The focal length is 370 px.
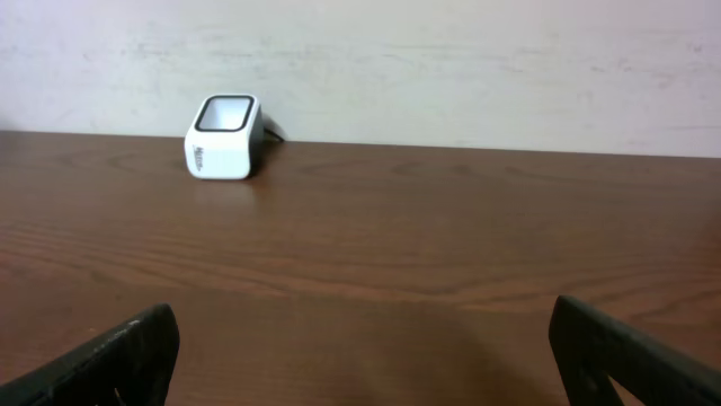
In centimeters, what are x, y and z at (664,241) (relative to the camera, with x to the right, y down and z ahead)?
(32.2, 4.2, 37.9)

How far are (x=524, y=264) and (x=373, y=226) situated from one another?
0.521 ft

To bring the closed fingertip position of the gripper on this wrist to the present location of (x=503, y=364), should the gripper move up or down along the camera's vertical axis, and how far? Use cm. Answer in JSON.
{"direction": "down", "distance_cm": 8.3}

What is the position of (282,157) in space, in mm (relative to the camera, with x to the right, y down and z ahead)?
(-116, -68, 566)

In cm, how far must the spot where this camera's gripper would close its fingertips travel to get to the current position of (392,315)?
21.8

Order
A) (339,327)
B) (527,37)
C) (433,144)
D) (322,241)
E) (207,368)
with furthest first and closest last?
(433,144) → (527,37) → (322,241) → (339,327) → (207,368)

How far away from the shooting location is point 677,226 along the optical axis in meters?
0.403

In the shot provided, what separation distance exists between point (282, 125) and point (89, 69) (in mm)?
332

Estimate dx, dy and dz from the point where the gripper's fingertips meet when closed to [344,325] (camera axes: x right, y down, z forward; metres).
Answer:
(-0.010, 0.065, 0.199)

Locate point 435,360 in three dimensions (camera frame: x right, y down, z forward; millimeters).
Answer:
(57, 116, 266)

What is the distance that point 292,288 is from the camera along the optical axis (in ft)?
1.079

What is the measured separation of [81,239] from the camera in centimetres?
39.2

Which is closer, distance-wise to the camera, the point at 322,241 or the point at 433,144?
the point at 322,241

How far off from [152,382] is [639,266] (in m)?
0.414

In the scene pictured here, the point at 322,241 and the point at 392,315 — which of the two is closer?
the point at 392,315

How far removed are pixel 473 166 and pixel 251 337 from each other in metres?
0.388

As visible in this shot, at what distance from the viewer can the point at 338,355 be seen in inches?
10.61

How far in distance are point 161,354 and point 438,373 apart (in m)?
0.218

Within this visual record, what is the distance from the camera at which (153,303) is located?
1.030 feet

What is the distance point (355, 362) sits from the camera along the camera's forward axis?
265mm

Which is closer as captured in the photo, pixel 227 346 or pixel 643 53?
pixel 227 346

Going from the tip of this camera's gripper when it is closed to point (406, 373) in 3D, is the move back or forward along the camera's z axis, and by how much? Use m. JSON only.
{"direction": "forward", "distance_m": 0.162}

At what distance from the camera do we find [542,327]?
0.948ft

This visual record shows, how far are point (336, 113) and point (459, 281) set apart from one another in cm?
35.9

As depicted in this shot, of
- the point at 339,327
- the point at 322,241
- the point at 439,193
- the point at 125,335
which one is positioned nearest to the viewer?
the point at 125,335

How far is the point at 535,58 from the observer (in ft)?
1.702

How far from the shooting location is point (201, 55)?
570mm
